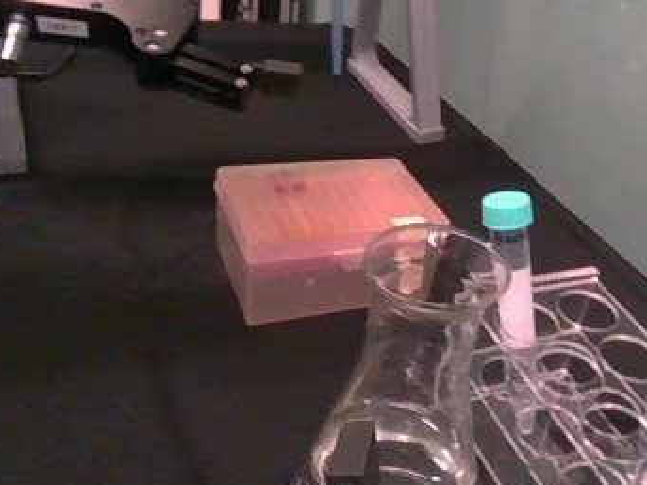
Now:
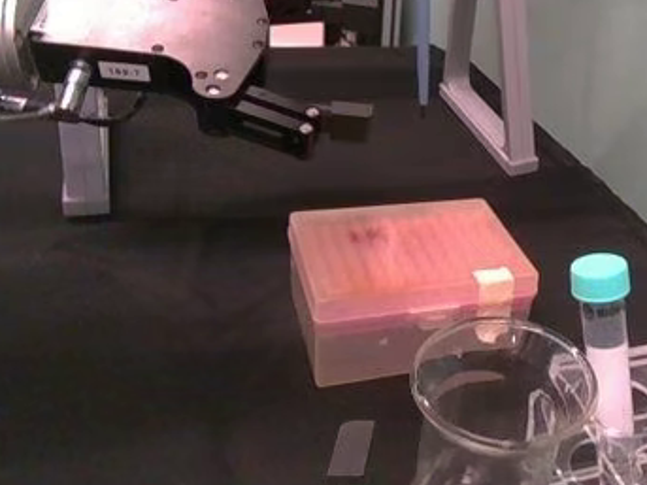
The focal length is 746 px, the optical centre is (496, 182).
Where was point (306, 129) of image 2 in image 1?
[241, 83]
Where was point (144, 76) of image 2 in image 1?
[82, 31]
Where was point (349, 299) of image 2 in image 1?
[278, 242]
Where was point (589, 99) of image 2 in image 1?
[488, 79]
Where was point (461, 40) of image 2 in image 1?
[369, 18]
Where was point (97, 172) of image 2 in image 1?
[13, 131]
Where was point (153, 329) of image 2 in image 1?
[83, 277]
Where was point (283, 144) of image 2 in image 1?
[218, 98]
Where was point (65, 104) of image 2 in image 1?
[7, 55]
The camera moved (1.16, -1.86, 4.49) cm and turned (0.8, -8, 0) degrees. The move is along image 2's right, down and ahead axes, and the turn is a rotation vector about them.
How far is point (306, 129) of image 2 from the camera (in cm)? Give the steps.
Same point in image 1: (241, 83)
Lens distortion: small
Corrected for the turn = (241, 83) rotated by (-0.8, 8, 0) degrees = (353, 97)
Parallax in x = 353 - 306 = 47 px
Pixels from centre = 353 - 496 = -143 px
Depth = (focal length * move right - pixels from centre * move ahead) / parallax = (746 * 1.16 - (-143) * 4.49) / 47 = (865.36 - (-642.07)) / 47 = 1507.43 / 47 = 32.1 cm
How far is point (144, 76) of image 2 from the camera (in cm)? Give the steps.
Same point in image 1: (82, 31)
Lens distortion: small
Corrected for the turn = (82, 31) rotated by (-0.8, 8, 0) degrees = (210, 51)
Parallax in x = 210 - 144 = 66 px
Pixels from centre = 210 - 496 = -286 px
Depth = (focal length * move right - pixels from centre * move ahead) / parallax = (746 * 1.16 - (-286) * 4.49) / 66 = (865.36 - (-1284.14)) / 66 = 2149.5 / 66 = 32.6 cm
